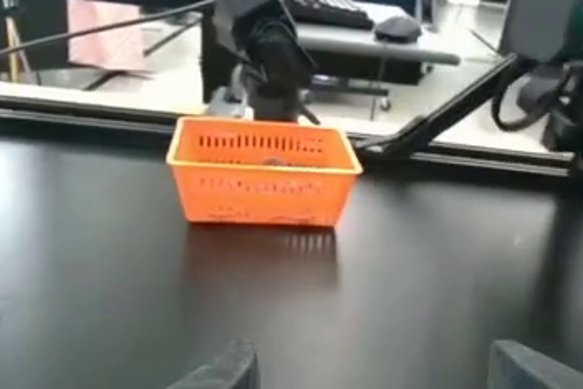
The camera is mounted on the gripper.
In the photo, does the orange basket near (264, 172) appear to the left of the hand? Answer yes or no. Yes.
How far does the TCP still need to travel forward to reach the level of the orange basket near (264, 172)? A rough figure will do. 32 cm.
